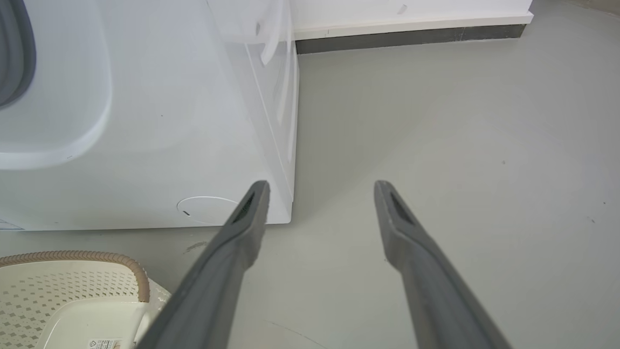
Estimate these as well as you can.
Find a dark skirting. Give the pixel, then the depth in millimetres. (405, 36), 767 mm
Estimate how far from the lens pixel (400, 143) is. About 584 mm
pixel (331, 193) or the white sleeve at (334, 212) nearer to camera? I can't answer that: there isn't a white sleeve in the photo.
Checking: how far is pixel (37, 9) from my camera right now? About 195 mm
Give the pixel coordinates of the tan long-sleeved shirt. I can't see the tan long-sleeved shirt here.
